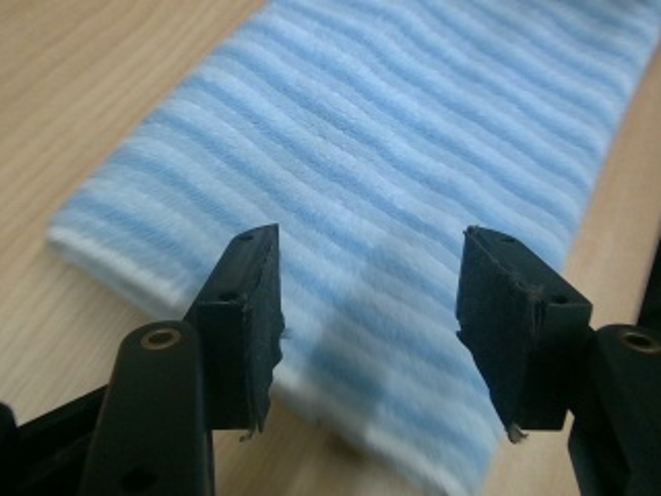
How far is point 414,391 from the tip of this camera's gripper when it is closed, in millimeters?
50

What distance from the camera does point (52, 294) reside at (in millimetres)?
144

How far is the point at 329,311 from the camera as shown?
0.145 m

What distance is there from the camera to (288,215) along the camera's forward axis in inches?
6.20

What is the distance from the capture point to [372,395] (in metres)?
0.139

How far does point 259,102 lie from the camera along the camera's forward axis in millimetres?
172

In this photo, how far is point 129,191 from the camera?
150mm

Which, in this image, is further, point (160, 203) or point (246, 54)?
point (246, 54)

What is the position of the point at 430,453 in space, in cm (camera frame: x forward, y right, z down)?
(13.5, 3.0, 6.2)

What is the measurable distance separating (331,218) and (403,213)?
2.7 cm

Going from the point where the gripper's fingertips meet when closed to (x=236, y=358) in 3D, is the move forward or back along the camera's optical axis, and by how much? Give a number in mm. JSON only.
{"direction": "back", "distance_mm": 38}

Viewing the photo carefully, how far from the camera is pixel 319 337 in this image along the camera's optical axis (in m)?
0.141

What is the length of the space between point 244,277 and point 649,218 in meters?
0.185

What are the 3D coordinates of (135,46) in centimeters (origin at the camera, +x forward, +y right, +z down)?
(18.4, -8.1, -8.4)

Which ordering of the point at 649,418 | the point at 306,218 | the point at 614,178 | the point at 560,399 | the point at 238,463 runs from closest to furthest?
the point at 649,418 < the point at 560,399 < the point at 238,463 < the point at 306,218 < the point at 614,178

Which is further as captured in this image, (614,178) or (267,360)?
(614,178)

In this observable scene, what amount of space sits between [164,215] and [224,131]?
0.128 feet

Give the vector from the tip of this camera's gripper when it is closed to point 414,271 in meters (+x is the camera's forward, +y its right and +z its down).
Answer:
(0.042, 0.019, 0.002)

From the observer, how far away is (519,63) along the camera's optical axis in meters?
0.203

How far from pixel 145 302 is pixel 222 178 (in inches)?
1.95

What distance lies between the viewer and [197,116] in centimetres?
16.4

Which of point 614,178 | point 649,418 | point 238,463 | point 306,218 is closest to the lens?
point 649,418

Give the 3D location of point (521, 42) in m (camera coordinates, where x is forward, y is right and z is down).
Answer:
(0.208, 0.089, -0.096)

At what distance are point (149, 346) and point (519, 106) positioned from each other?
0.183 metres

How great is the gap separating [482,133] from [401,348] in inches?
3.87

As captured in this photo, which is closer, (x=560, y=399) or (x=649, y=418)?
(x=649, y=418)

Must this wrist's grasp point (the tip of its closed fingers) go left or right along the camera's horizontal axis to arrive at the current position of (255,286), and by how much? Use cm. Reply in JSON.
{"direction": "left", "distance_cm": 2.4}
